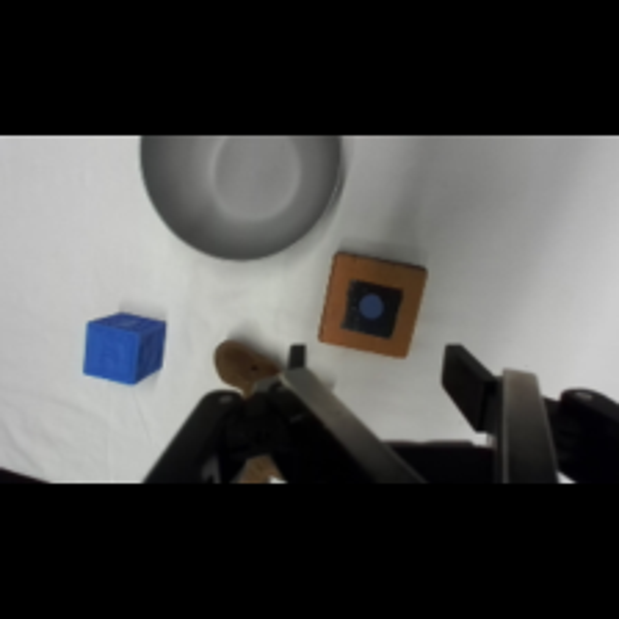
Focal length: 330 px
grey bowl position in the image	[241, 194]
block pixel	[371, 305]
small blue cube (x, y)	[122, 346]
